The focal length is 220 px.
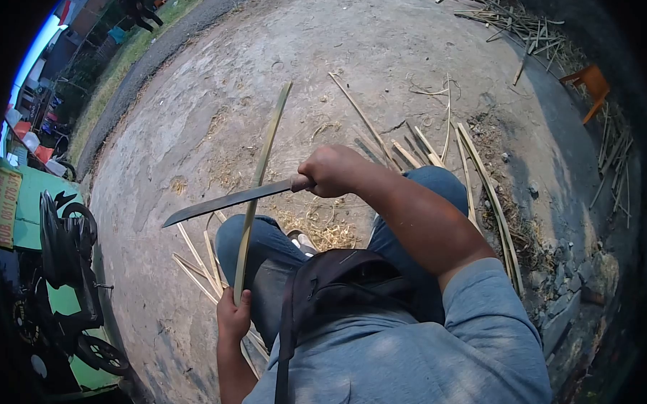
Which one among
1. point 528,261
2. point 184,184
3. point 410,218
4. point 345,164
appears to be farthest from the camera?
point 184,184

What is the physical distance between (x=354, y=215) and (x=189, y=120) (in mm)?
1085

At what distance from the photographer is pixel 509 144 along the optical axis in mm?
703

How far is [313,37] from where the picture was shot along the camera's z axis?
41.73 inches

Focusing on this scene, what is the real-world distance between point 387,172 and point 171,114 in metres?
1.479

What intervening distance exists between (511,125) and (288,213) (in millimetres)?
1098

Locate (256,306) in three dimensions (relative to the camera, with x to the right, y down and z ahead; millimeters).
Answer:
(-141, 215, 407)

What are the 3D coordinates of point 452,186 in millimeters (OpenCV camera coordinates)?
(227, -30, 344)

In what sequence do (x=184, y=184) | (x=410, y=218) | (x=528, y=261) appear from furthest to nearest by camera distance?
(x=184, y=184), (x=528, y=261), (x=410, y=218)

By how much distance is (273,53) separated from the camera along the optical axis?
42.77 inches

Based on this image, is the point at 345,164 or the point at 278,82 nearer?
the point at 345,164

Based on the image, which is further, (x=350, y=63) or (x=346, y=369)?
(x=350, y=63)

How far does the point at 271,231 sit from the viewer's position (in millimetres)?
473

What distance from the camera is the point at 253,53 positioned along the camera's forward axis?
44.32 inches

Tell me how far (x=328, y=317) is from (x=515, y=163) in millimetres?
977

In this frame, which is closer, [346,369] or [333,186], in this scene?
[346,369]

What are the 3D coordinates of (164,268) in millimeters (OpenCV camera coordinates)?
(-797, 318, 852)

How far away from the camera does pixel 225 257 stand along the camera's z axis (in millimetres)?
426

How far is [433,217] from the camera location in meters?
0.269

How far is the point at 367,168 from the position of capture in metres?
0.330

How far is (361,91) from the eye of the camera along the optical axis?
88.9 centimetres

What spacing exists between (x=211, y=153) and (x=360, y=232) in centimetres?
78.4

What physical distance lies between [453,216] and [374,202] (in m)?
0.118
